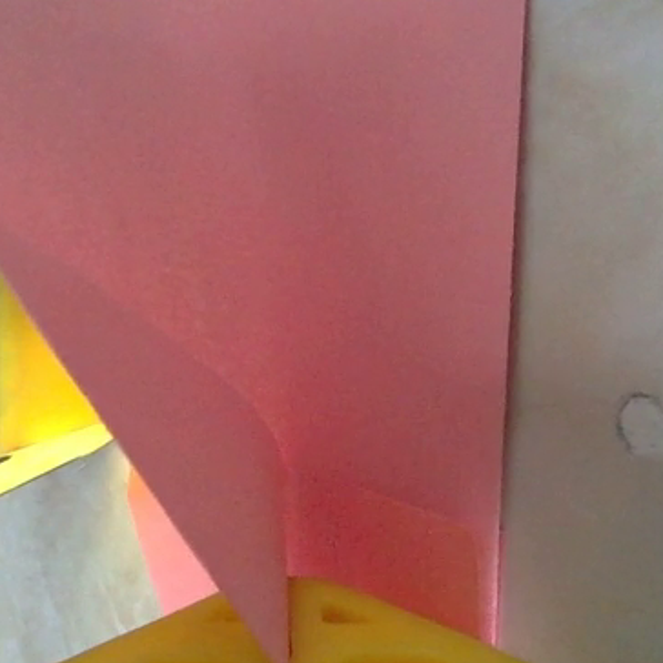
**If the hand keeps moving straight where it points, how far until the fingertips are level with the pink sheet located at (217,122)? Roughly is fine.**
0.04 meters

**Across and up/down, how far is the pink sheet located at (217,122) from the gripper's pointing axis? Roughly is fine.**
0.01 meters to the left, 0.06 meters up

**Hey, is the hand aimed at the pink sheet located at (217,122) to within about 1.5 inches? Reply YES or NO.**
NO

